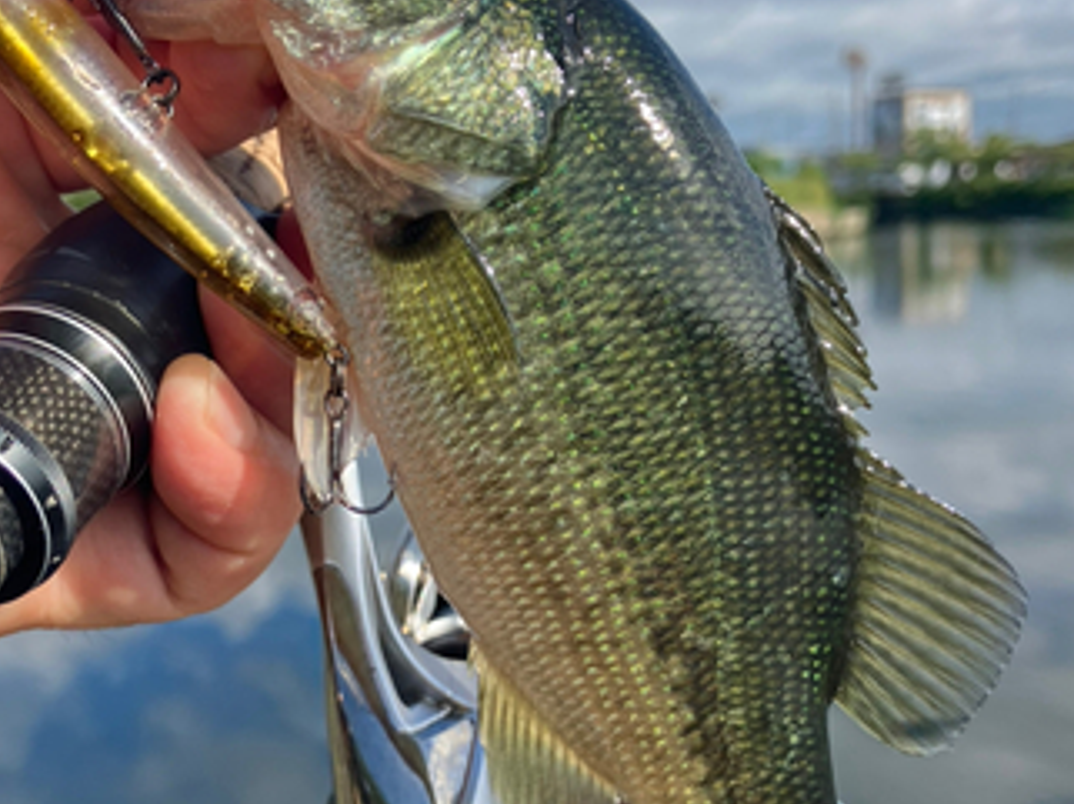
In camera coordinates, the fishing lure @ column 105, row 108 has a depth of 18.5 cm.
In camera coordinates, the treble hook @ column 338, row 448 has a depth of 19.9 cm.
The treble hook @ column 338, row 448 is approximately 1.1 cm in width.
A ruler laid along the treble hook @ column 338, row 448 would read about 2.0 cm.
